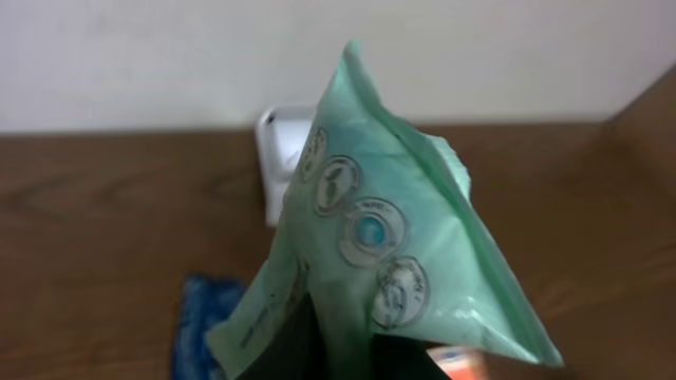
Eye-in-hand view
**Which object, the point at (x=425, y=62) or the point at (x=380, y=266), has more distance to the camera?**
The point at (x=425, y=62).

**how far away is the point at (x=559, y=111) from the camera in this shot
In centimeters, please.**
About 69.1 centimetres.

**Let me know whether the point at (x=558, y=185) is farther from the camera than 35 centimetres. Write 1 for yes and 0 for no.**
1

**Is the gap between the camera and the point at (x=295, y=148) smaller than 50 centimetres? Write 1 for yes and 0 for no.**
1

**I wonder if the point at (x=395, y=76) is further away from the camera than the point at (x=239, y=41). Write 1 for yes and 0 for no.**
1

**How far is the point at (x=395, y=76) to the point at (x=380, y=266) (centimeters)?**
About 48.4 centimetres.

